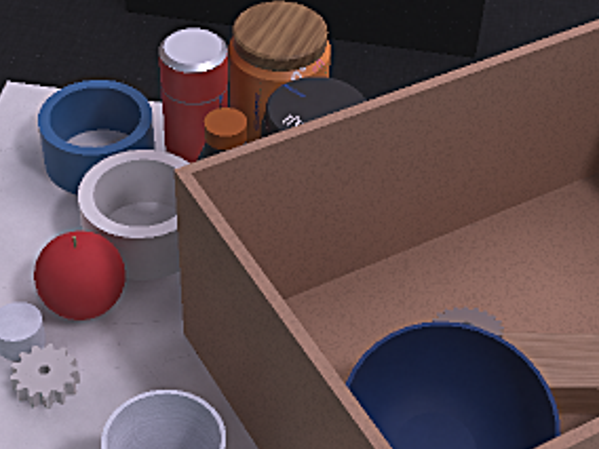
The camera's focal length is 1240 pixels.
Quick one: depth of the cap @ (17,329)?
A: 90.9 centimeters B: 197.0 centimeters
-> A
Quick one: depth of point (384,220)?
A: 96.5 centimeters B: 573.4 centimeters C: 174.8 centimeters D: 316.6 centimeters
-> A
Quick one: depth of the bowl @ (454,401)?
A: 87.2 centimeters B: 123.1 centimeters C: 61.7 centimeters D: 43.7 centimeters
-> A
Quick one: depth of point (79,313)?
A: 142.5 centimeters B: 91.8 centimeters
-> B
